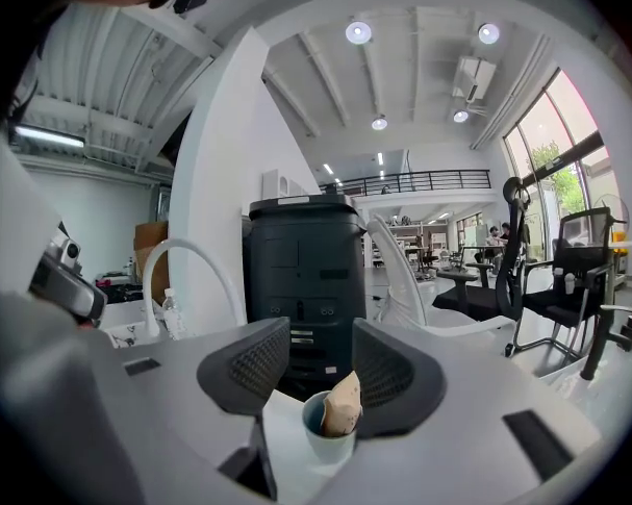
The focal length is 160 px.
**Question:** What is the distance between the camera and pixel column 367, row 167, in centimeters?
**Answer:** It's about 558.5 cm away.

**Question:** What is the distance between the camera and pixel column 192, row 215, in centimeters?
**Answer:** It's about 43.5 cm away.

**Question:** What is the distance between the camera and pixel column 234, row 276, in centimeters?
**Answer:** It's about 60.6 cm away.

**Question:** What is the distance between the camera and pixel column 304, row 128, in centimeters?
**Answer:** It's about 474.8 cm away.

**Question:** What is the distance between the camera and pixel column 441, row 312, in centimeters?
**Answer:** It's about 69.2 cm away.

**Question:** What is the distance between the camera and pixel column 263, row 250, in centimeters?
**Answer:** It's about 66.4 cm away.

